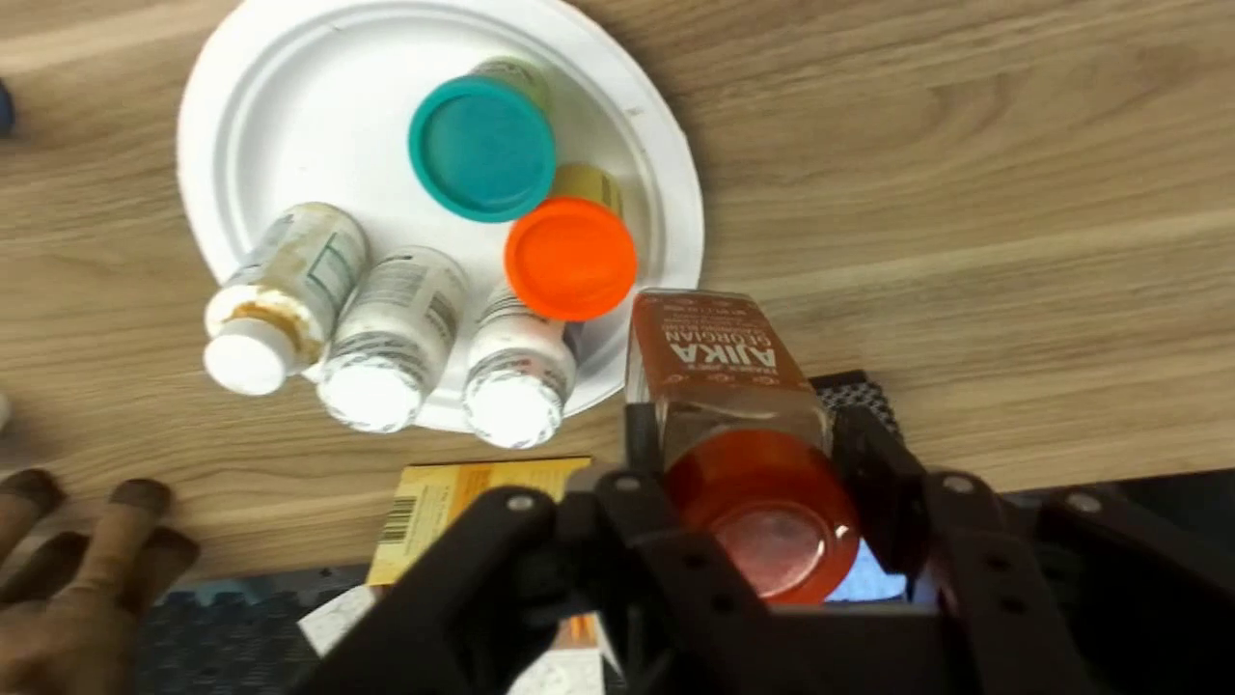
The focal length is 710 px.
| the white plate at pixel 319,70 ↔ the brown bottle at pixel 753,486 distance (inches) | 9.6 |
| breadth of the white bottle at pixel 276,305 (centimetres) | 4.1 |
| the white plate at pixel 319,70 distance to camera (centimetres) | 27.8 |
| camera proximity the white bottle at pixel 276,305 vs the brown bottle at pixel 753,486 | brown bottle |
